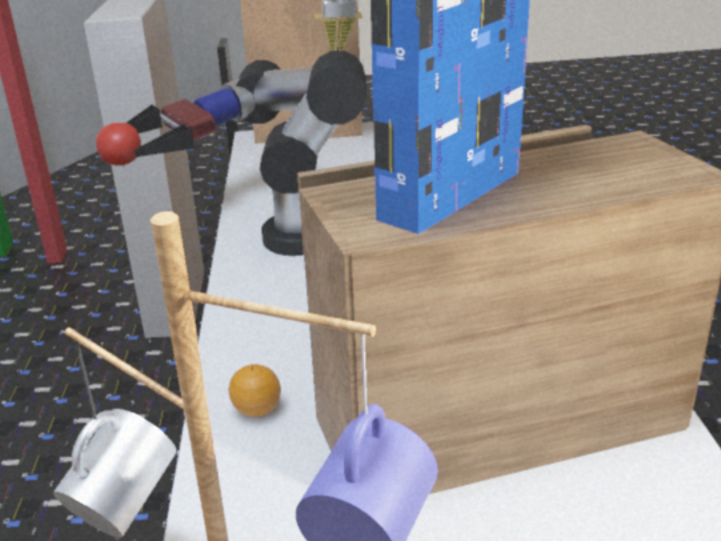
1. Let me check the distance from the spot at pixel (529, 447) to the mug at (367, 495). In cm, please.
44.5 centimeters
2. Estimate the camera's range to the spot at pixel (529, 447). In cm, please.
94.9 centimeters
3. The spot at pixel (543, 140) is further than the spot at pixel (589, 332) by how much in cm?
15.8 centimeters
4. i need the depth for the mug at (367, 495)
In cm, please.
55.0 centimeters
